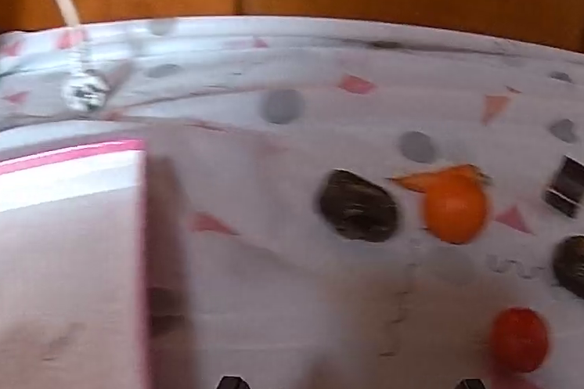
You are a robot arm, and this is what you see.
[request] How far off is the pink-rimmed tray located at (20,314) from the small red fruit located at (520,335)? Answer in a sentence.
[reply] As the crow flies, the small red fruit located at (520,335) to the pink-rimmed tray located at (20,314) is 23.0 cm.
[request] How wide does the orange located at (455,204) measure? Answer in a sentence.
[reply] Side to side, the width of the orange located at (455,204) is about 3.5 cm.
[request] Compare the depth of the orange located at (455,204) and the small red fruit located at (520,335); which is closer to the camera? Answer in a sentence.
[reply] Looking at the orange located at (455,204) and the small red fruit located at (520,335), the camera sits closer to the small red fruit.
